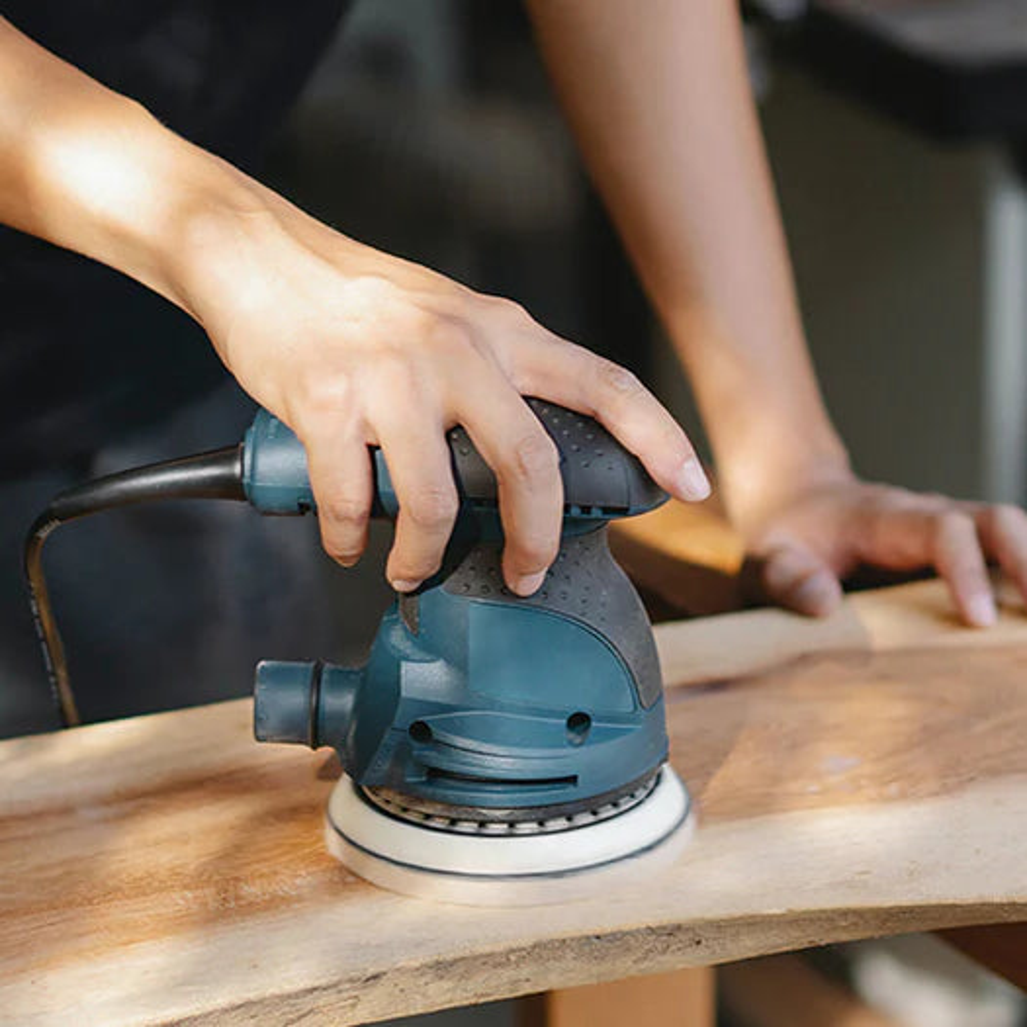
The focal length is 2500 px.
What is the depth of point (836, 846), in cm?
89.8
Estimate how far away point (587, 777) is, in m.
0.888
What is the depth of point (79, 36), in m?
1.163
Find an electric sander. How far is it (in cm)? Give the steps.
Pixel: (460, 681)
Edges: (132, 470), (683, 828)
Apparent size = √((683 - 132)² + (828 - 470)²) = 657 px
True size ≈ 23.3 cm
Distance from the camera = focal length × true size / apparent size = 2500 × 23.3 / 657 = 88.7 cm
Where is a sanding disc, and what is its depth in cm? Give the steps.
Pixel: (505, 853)
Edges: (333, 853), (685, 842)
Apparent size = √((685 - 333)² + (853 - 842)²) = 352 px
True size ≈ 12.5 cm
Distance from the camera = focal length × true size / apparent size = 2500 × 12.5 / 352 = 88.8 cm
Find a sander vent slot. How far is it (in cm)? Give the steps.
Pixel: (501, 781)
Edges: (427, 775), (576, 783)
Apparent size = √((576 - 427)² + (783 - 775)²) = 149 px
True size ≈ 5.3 cm
Distance from the camera = focal length × true size / apparent size = 2500 × 5.3 / 149 = 88.9 cm
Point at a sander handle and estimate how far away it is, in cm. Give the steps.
Pixel: (474, 478)
Edges: (243, 470), (666, 493)
Apparent size = √((666 - 243)² + (493 - 470)²) = 424 px
True size ≈ 14.5 cm
Distance from the camera = focal length × true size / apparent size = 2500 × 14.5 / 424 = 85.5 cm
